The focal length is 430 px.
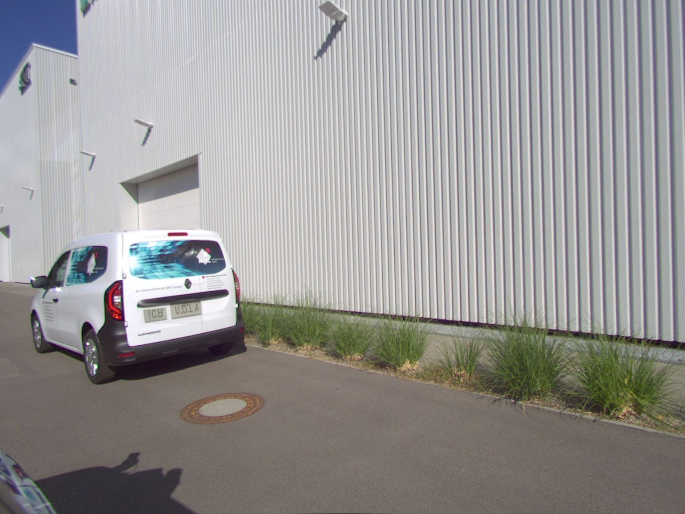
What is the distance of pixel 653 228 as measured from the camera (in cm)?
526

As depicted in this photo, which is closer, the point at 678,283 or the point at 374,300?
the point at 678,283

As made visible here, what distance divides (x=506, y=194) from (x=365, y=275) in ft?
10.2

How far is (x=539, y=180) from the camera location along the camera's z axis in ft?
20.0

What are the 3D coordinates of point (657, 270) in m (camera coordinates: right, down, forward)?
(3.86, 0.16, 5.19)

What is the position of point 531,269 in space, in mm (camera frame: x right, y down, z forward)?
(2755, 172, 6209)

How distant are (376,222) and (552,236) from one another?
126 inches

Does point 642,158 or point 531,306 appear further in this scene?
point 531,306

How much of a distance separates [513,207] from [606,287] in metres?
1.65

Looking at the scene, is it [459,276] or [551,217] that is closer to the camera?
[551,217]

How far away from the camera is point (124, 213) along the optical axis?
1732cm

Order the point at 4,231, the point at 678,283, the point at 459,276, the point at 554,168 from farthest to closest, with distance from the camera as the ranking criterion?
the point at 4,231
the point at 459,276
the point at 554,168
the point at 678,283

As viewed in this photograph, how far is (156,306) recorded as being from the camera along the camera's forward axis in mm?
4961

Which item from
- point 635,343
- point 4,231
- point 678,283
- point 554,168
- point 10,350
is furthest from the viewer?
point 4,231

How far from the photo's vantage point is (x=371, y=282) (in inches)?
327

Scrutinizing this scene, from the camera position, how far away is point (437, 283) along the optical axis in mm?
7313

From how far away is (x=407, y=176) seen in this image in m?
7.62

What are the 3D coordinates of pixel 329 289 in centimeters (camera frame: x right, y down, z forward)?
(-26, 67, 908)

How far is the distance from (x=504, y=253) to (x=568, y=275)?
95 cm

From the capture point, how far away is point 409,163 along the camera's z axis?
7619mm

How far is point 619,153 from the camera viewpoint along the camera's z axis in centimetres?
540

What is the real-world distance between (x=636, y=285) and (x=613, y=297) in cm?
30

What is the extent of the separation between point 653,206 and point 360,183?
4.81 meters
